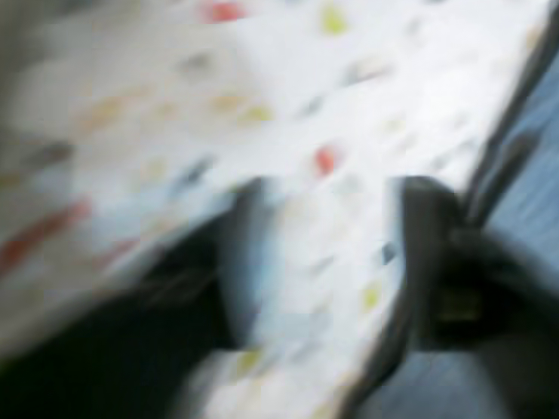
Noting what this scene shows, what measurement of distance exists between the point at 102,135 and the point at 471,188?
0.465 ft

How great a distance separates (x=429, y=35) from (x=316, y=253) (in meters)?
0.10

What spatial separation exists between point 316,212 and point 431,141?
2.17 inches

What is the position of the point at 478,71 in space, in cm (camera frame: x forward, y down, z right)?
(15.7, -5.6, 8.0)

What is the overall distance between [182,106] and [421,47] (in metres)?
0.09

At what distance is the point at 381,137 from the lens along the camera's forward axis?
0.527 feet

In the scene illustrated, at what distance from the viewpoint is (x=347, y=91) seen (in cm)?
15.8

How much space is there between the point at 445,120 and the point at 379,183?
37 mm

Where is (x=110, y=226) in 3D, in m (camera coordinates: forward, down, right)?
(0.160, 0.007, -0.060)

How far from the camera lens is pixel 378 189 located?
0.16m

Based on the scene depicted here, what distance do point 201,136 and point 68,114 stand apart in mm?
43

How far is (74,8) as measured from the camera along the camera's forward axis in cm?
14.3

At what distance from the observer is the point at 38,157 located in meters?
0.15

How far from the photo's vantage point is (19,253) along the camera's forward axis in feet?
0.51

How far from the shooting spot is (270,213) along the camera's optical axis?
0.539 feet

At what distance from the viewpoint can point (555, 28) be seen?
0.505 ft

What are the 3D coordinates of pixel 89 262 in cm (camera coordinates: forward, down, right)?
(16.2, 2.0, -6.9)

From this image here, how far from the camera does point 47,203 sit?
0.507 ft
